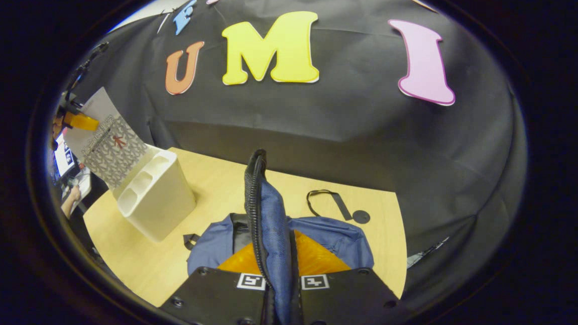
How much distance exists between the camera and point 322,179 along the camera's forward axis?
1.836 feet

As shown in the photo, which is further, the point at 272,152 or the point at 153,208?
the point at 272,152

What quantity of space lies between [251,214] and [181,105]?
781 mm

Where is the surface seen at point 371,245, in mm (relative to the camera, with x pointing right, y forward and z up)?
(216, 326, -246)

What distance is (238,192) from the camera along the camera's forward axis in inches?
19.63

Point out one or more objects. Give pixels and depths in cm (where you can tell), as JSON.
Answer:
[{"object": "bookshelf", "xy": [157, 201], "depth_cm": 27.7}, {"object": "lifted book", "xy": [112, 145]}, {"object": "wooden table", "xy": [215, 178], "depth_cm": 55.6}]

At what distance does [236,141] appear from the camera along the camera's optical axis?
589 millimetres

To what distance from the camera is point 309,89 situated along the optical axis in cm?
40.7

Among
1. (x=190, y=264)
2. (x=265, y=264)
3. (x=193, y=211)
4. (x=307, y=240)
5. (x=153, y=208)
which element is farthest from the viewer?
(x=193, y=211)

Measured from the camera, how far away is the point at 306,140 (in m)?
0.482

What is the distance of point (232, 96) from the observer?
0.510m

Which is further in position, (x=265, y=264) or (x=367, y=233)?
(x=367, y=233)

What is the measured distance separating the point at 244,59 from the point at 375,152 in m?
0.544

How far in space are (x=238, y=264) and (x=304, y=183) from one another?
0.481 metres

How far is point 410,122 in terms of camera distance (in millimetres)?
324

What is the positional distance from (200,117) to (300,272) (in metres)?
0.708

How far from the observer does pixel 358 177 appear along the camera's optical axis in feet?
1.652

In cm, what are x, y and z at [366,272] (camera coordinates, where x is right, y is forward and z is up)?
(4.3, 6.0, -6.8)
